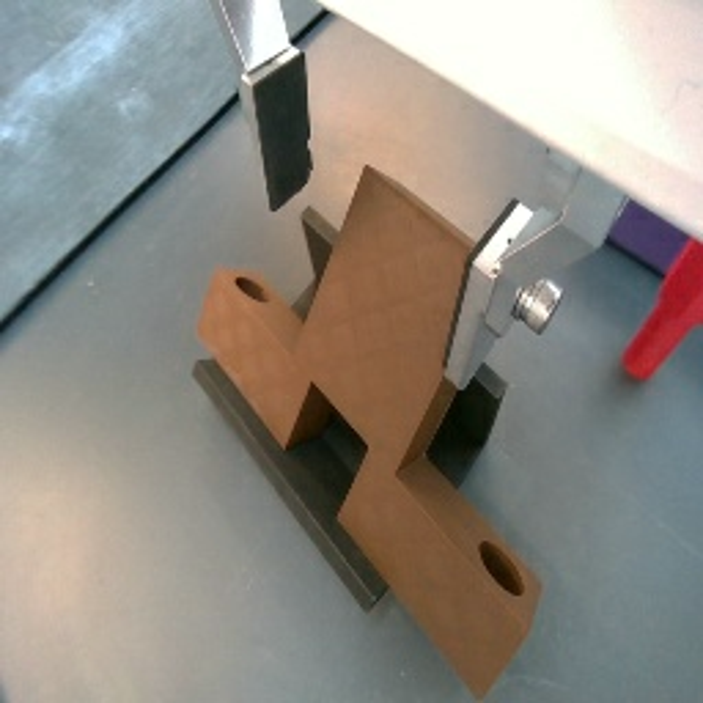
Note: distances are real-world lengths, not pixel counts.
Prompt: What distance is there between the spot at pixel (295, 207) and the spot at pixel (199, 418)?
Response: 4.8 inches.

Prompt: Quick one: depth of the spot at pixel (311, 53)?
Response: 13.7 inches.

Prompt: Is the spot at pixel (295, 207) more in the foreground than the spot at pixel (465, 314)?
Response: Nope.

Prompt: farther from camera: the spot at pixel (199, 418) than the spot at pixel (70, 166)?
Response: Nope.

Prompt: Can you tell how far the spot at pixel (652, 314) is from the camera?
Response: 7.7 inches.

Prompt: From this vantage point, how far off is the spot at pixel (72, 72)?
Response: 11.3 inches.

